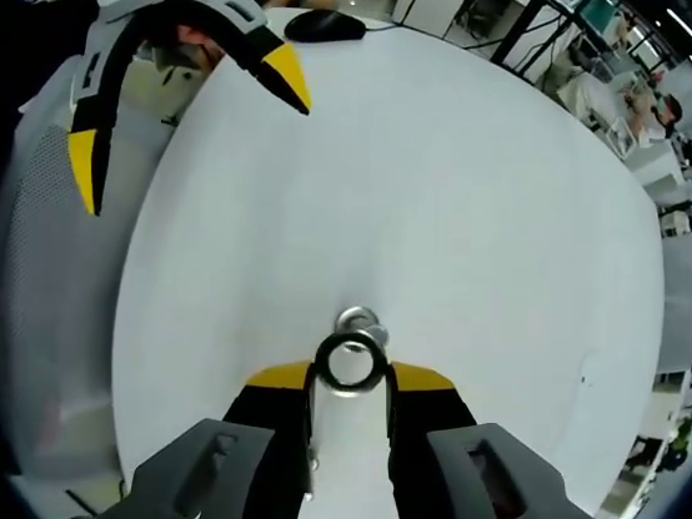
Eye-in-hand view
Query: So how far away from us is the surface at 176,245 in this picture? Give it in cm.
Result: 20.1 cm or so.
Query: Quick one: the surface at 200,328 or the surface at 352,75, which is farther out from the camera?
Result: That would be the surface at 352,75.
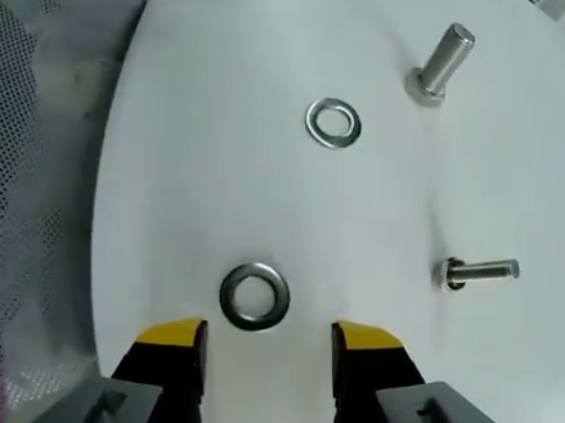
Query: So how far away from us is the surface at 53,58 in this picture? Give it in cm.
Result: 11.7 cm or so.
Query: Quick one: the surface at 286,310 or the surface at 122,66, which is farther out from the camera?
Result: That would be the surface at 122,66.
